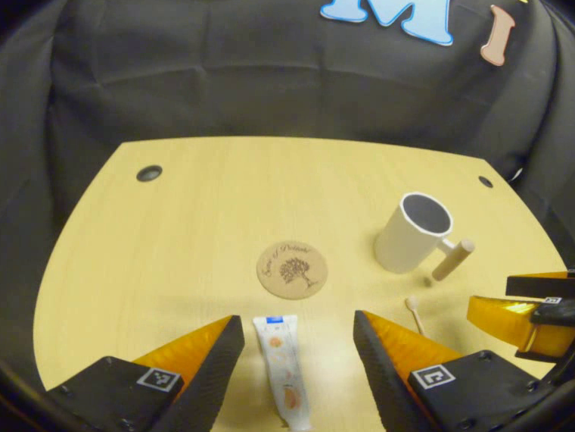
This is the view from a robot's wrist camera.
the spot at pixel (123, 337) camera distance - 20 cm
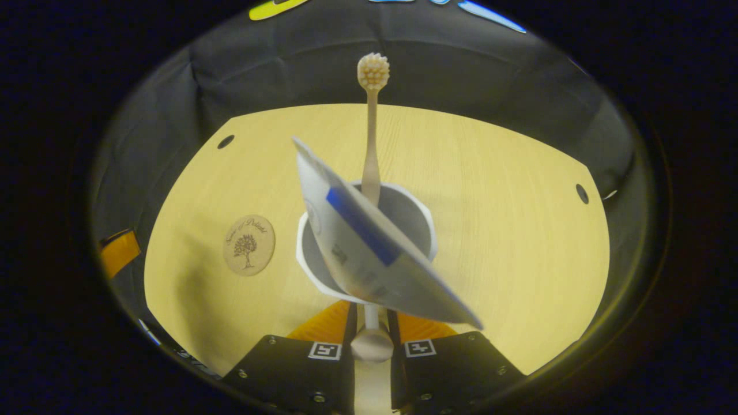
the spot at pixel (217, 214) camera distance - 26 cm
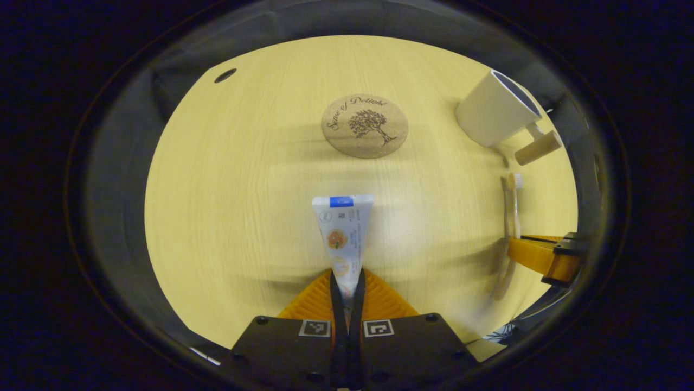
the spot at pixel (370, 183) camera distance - 15 cm
